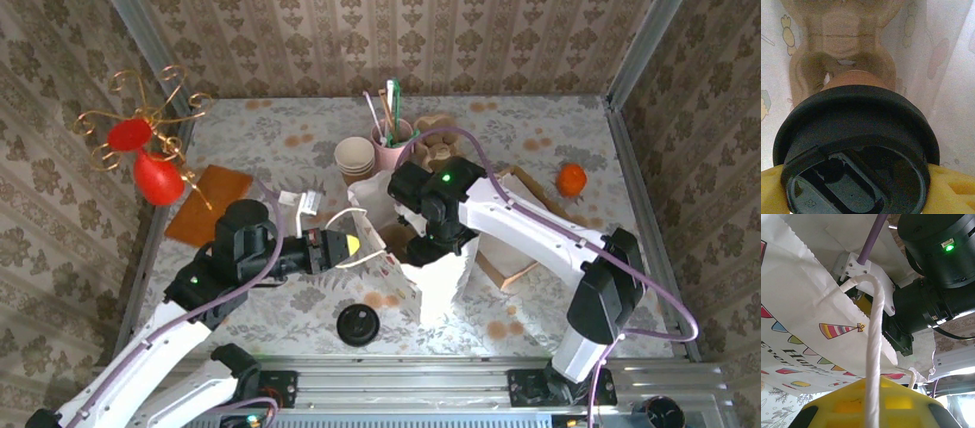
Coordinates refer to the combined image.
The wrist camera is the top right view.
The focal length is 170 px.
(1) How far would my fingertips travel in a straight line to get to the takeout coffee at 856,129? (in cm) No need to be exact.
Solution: 4
